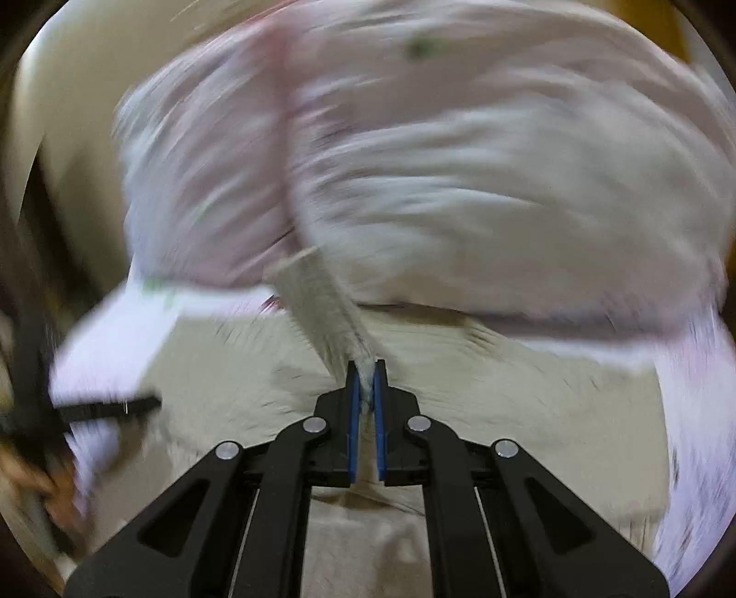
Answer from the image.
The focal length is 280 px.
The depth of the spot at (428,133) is 189 mm.
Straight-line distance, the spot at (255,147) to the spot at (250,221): 97 mm.
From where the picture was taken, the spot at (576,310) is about 228 mm away.
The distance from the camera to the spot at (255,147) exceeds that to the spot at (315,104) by 59 mm.
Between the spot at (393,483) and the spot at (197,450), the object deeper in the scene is the spot at (197,450).
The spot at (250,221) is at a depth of 331 mm.
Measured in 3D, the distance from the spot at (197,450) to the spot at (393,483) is 215 mm.
